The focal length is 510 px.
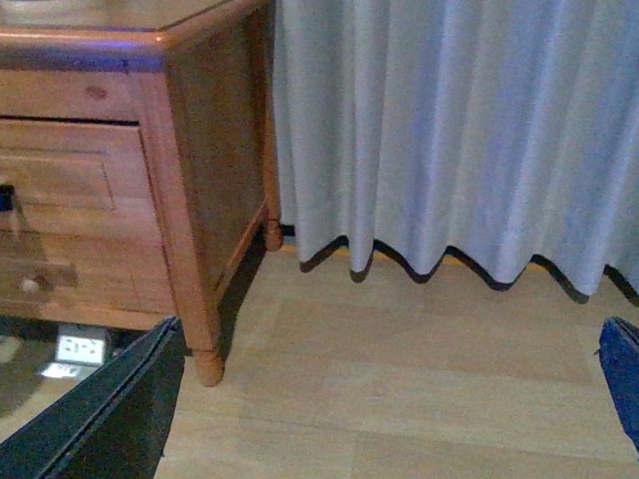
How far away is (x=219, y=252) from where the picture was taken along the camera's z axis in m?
0.689

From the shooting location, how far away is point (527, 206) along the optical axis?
2.717 feet

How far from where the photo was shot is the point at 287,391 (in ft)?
2.540

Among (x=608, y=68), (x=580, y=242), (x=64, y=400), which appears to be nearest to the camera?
(x=64, y=400)

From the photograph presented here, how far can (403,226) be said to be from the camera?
3.106ft

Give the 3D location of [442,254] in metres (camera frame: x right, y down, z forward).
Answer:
(0.257, 0.032, 1.054)

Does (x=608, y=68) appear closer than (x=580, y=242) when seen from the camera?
Yes

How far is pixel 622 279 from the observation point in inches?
38.29

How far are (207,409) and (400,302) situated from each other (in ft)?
1.254

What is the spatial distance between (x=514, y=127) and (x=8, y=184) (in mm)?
692

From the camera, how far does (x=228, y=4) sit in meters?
0.607

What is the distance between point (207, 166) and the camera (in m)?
0.621

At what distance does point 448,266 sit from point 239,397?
0.490m

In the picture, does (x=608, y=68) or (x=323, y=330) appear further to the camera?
(x=323, y=330)

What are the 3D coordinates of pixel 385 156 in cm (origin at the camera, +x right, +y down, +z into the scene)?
(11.3, -14.3, 86.9)

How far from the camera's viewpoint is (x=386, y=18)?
734 mm

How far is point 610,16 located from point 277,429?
735 mm

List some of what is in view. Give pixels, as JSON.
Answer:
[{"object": "nightstand", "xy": [214, 126]}]
